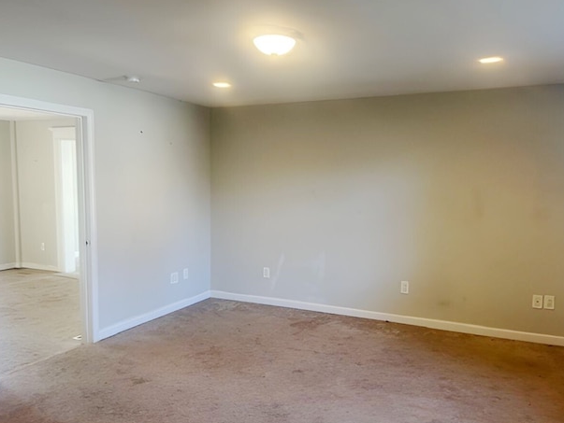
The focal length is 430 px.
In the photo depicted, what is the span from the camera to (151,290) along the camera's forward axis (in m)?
4.60

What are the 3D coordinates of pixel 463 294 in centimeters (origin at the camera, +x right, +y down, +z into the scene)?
(179, 82, 427)

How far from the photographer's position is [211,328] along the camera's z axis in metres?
4.35

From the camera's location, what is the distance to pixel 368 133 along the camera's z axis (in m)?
4.58

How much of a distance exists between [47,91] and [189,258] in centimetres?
242

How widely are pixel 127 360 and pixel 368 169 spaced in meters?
2.96

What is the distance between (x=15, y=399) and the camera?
2890 mm

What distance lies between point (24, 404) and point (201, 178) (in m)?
3.08

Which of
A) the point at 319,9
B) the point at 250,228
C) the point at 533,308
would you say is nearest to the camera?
the point at 319,9

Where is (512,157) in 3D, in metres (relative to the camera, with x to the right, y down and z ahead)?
(2.14, -0.50, 4.03)

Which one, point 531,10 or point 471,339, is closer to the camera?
point 531,10

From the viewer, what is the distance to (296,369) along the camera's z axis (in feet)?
11.2

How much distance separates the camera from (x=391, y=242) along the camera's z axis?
4.54 m

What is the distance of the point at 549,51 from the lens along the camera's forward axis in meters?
2.89

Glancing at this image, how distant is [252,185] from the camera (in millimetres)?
5209

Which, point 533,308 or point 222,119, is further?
point 222,119

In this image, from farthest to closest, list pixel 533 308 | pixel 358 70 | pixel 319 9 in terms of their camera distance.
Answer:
pixel 533 308
pixel 358 70
pixel 319 9

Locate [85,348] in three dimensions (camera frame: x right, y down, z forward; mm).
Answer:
(-1724, 1206, 3774)

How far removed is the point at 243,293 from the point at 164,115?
2314 millimetres

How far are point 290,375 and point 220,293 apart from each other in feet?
7.75

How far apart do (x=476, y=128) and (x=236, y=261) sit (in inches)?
121

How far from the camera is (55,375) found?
3258 mm
